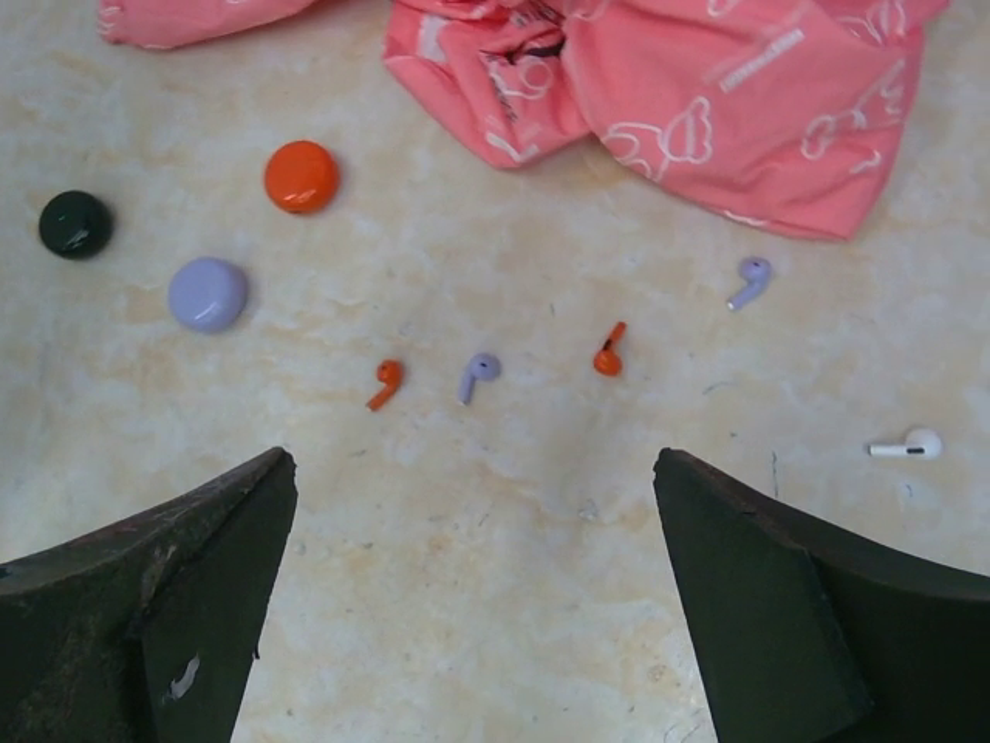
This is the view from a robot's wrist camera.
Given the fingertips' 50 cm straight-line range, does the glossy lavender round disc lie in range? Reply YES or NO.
YES.
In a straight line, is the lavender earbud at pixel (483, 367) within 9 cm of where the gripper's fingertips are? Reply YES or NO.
NO.
